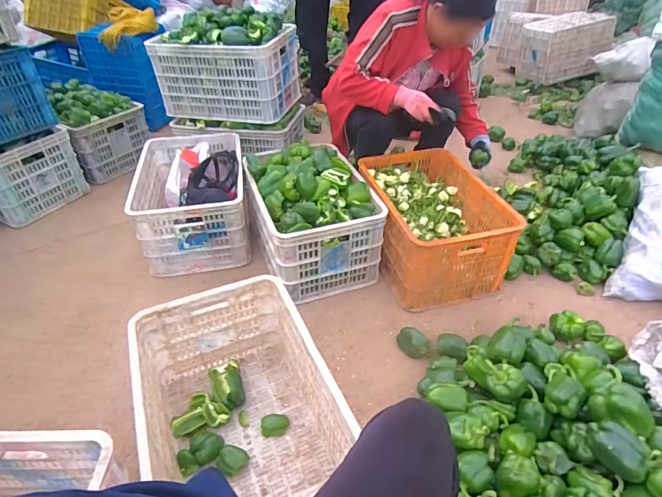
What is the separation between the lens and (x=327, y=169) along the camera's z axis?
125.1 cm

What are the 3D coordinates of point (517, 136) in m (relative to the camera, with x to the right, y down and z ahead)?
(0.959, -0.578, 2.139)

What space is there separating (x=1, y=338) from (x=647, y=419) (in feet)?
4.998

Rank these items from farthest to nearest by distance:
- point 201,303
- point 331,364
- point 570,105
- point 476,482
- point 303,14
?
point 570,105 → point 303,14 → point 331,364 → point 201,303 → point 476,482

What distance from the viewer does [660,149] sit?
1.577m

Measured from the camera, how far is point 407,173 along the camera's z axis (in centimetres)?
141.5

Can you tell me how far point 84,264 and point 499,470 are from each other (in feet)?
4.247

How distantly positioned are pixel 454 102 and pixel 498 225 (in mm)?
489

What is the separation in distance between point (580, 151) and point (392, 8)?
1063 millimetres

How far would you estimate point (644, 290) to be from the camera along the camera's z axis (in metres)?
1.209

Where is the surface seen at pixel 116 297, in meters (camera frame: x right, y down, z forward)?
(-0.663, 0.152, 1.275)

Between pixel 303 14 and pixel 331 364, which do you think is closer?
pixel 331 364

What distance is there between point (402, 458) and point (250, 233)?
1067mm

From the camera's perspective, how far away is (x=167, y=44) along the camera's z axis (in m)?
1.401

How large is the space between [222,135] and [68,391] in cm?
93.2

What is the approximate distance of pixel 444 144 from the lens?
1.553 meters

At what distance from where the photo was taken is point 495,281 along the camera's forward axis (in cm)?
126.3

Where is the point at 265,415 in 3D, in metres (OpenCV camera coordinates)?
(-0.157, 0.398, 0.985)

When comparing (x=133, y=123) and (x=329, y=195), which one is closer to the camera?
(x=329, y=195)

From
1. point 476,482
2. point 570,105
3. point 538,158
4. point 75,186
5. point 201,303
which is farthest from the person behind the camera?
point 570,105

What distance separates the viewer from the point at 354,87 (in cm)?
131.3

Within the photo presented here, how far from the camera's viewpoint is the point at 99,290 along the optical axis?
128.5 centimetres
